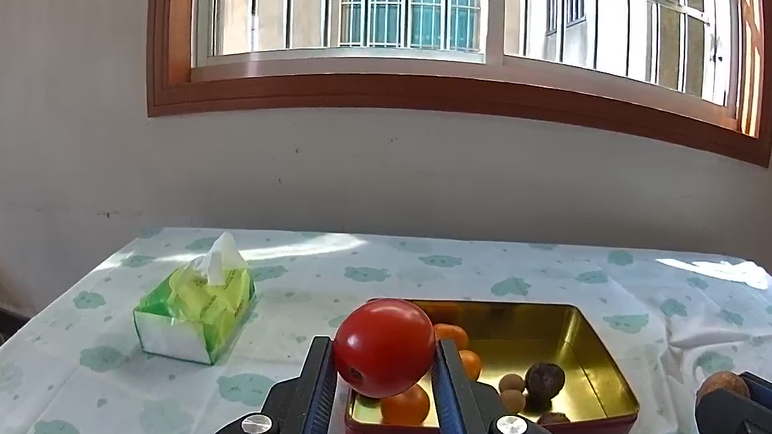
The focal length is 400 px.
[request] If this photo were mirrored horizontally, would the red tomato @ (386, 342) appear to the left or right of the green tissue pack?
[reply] left
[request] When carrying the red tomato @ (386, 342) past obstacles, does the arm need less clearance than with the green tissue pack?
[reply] yes
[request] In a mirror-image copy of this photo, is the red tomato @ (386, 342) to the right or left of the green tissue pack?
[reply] left
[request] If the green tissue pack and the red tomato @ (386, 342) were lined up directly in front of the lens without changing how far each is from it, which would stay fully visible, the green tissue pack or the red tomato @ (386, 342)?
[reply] the red tomato
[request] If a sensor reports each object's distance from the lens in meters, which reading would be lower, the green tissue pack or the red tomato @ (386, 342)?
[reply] the red tomato
